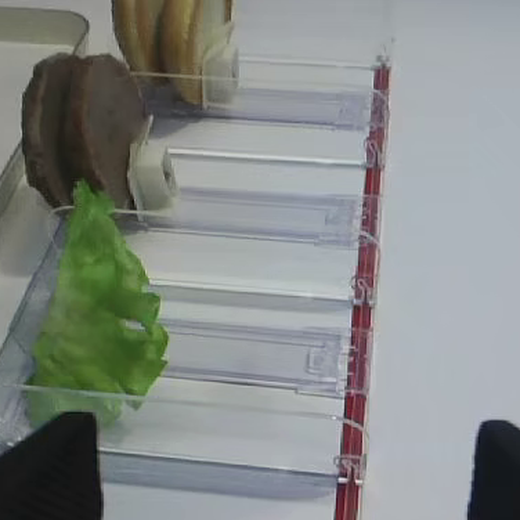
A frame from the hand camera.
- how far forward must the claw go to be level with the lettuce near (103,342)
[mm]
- approximately 168 millimeters
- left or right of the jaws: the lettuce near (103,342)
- left
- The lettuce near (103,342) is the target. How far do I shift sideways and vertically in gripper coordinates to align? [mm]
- left by 84 millimeters, then down by 54 millimeters
